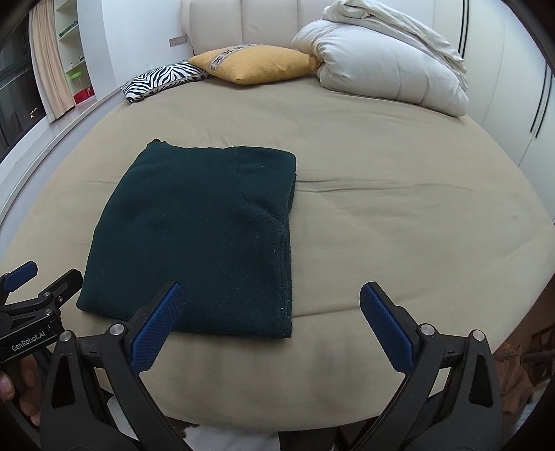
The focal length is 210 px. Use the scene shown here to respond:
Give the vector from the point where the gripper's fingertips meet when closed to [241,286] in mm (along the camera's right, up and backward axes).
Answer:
(-27, -13, -38)

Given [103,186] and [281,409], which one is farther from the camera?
[103,186]

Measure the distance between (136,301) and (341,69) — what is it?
65.4 centimetres

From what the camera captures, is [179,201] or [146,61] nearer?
[179,201]

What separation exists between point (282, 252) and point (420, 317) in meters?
0.16

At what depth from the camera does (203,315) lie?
0.15 m

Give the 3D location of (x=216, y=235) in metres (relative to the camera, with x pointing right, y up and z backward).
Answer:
(-0.053, -0.009, -0.196)

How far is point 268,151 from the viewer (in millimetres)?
276

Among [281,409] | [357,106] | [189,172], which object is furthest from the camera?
[357,106]

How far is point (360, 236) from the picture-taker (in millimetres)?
224

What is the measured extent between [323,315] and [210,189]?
0.18 metres

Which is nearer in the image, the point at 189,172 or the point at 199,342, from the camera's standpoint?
the point at 199,342

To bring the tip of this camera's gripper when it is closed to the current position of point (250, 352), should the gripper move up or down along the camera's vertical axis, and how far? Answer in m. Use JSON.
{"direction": "down", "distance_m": 0.068}

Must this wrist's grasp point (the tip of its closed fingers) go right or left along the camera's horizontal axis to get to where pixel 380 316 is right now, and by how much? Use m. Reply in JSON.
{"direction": "right", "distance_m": 0.050}

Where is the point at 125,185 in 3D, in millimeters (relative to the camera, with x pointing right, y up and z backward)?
(-199, 54, -235)

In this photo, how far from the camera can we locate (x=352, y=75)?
0.45 metres

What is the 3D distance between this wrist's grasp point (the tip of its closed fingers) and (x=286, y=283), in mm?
42

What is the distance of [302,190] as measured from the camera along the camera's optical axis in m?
0.27

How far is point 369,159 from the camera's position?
0.32 m

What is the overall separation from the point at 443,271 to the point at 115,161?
56.0 cm

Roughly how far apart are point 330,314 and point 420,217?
0.19 metres

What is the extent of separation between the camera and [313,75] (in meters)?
0.66

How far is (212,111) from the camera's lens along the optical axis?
1.406 ft

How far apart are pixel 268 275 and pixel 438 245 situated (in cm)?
22.0

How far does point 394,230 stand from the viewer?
9.01 inches

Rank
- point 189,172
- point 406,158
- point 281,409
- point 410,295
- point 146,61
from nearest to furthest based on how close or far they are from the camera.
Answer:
point 281,409
point 410,295
point 189,172
point 406,158
point 146,61

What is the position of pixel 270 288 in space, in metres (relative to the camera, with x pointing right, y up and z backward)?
(-0.002, -0.050, -0.166)
